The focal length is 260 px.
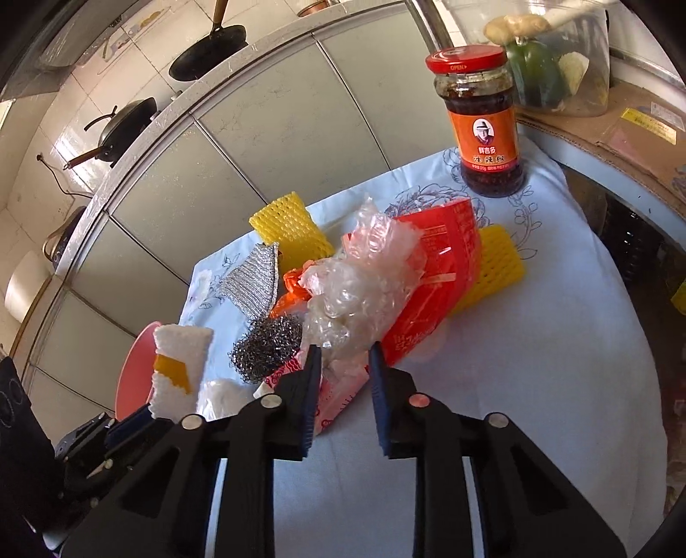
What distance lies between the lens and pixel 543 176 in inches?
7.27

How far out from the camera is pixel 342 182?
800mm

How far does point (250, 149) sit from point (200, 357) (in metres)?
0.680

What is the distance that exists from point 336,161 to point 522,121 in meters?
0.617

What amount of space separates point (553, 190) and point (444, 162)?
4.87 inches

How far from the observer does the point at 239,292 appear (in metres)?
0.299

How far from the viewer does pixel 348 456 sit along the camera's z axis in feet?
0.493

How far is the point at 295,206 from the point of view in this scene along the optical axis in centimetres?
24.8

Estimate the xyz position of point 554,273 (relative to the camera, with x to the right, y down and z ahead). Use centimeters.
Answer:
(15.3, -0.7, 14.7)

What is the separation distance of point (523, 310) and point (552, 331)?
26 millimetres

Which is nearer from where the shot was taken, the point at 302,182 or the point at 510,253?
the point at 510,253

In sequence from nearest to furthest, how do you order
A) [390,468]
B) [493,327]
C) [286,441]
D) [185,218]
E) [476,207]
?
[286,441]
[390,468]
[493,327]
[476,207]
[185,218]

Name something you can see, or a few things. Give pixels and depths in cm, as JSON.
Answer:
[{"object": "red wrapper", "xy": [441, 274], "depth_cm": 11.2}, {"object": "sauce jar", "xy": [484, 120], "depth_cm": 15.0}]

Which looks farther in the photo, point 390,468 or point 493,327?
point 493,327

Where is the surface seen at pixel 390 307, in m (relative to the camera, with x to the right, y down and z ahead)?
(0.020, 0.010, 0.110)

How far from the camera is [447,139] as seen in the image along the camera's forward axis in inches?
32.40

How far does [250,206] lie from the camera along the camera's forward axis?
2.420ft

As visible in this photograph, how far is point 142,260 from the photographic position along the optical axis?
67.9 centimetres
